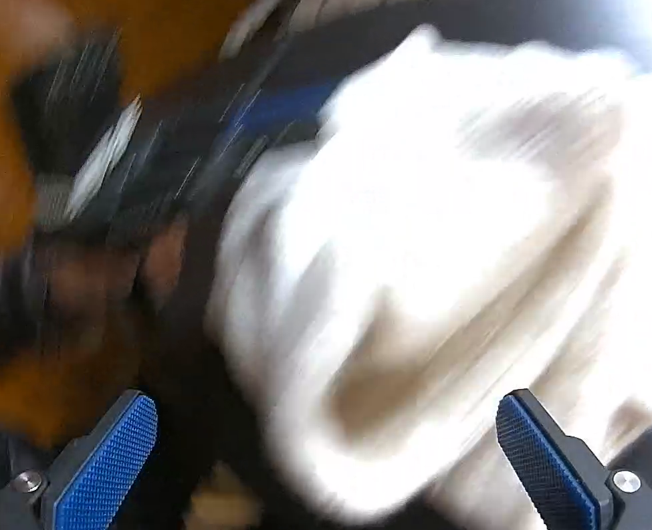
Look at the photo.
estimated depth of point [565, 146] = 24.1 cm
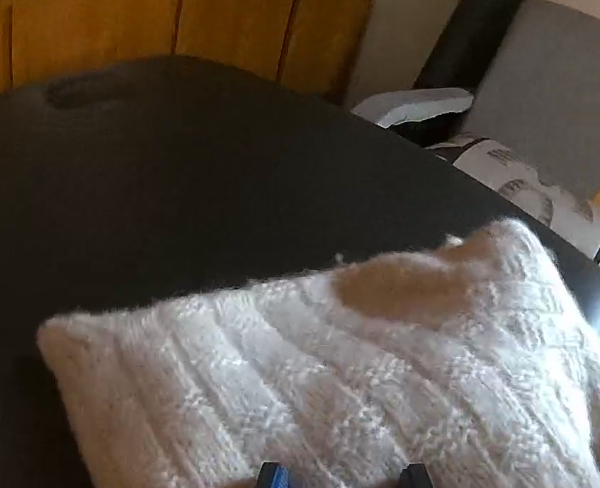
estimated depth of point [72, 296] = 24.3 cm
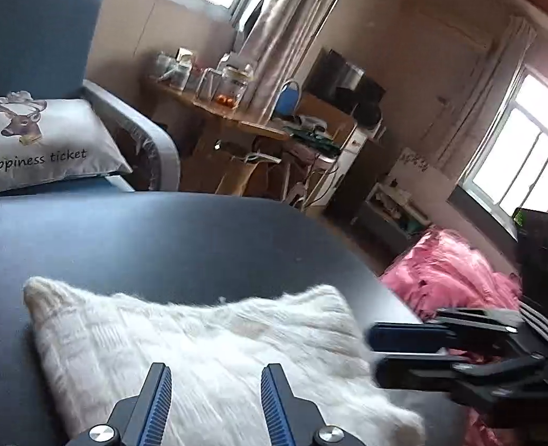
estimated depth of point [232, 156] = 126.7 cm
